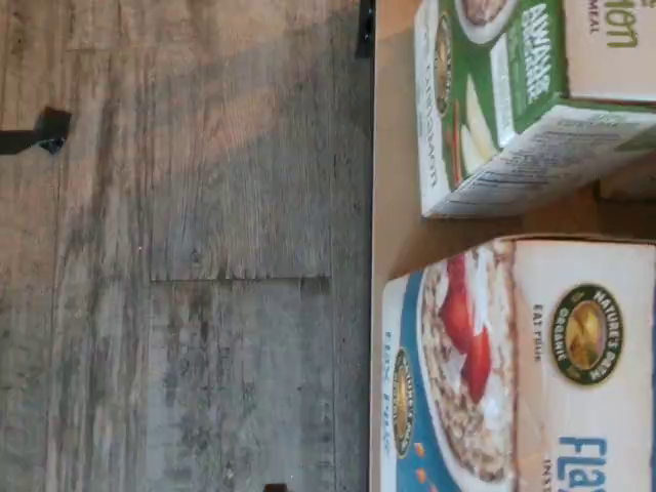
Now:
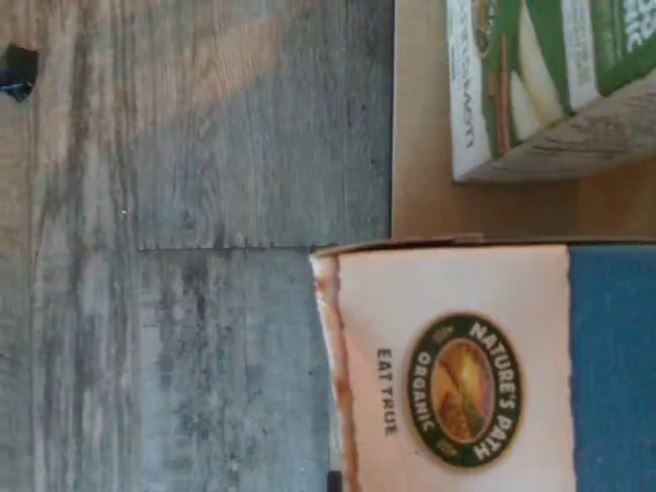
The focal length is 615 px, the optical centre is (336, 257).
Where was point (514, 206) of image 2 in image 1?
[471, 239]
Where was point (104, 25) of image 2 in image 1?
[128, 91]
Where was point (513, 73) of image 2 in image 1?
[463, 126]
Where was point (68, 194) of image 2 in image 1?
[91, 232]
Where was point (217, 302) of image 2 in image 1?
[219, 327]
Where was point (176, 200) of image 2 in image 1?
[186, 238]
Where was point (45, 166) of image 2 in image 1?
[72, 210]
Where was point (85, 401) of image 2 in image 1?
[97, 415]
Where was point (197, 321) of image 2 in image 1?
[200, 343]
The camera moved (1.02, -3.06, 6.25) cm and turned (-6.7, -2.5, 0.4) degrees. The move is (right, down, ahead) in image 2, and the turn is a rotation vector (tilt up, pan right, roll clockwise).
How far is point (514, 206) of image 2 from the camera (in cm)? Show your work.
In image 1: (471, 239)
Lens distortion: small
With the camera's turn undone = (471, 239) rotated by (6.7, 2.5, -0.4) degrees = (501, 165)
Disparity in y = 165 - 206 = -41 px
Pixels from centre = 165 - 257 = -92 px
Depth = (focal length * move down - pixels from centre * move ahead) / disparity = (615 * (-3.06) - (-92) * 6.25) / (-41) = (-1881.9 - (-575)) / (-41) = -1306.9 / (-41) = 31.9 cm
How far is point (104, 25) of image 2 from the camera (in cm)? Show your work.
In image 1: (128, 91)
Lens distortion: small
With the camera's turn undone = (128, 91) rotated by (6.7, 2.5, -0.4) degrees = (149, 15)
Disparity in x = 149 - 104 = 45 px
Pixels from centre = 149 - 336 = -187 px
Depth = (focal length * move right - pixels from centre * move ahead) / disparity = (615 * 1.02 - (-187) * 6.25) / 45 = (627.3 - (-1168.75)) / 45 = 1796.05 / 45 = 39.9 cm
